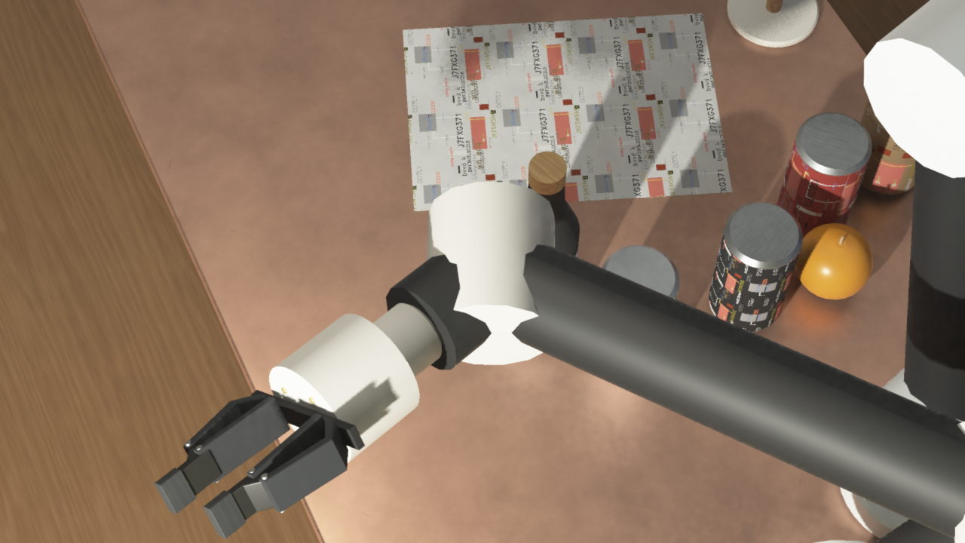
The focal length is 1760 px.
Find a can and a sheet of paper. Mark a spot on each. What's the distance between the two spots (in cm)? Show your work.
Can: pixel (825, 170), depth ~ 150.7 cm
Sheet of paper: pixel (568, 104), depth ~ 168.6 cm
Difference in the image plane ~ 22.5 cm
Depth difference = 168.6 - 150.7 = 17.9 cm
Distance = sqrt(difference in the image plane**2 + depth difference**2) = sqrt(22.5**2 + 17.9**2) = 28.8 cm
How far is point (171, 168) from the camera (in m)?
1.648
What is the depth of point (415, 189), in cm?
163.7
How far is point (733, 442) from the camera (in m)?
1.512
